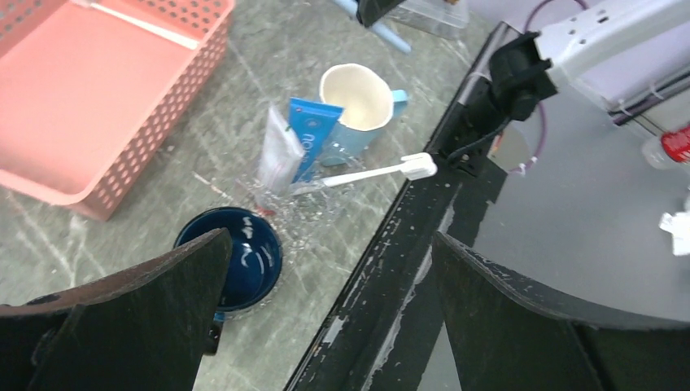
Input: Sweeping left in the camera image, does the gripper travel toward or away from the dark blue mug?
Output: toward
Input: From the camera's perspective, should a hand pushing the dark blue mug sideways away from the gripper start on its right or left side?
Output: right
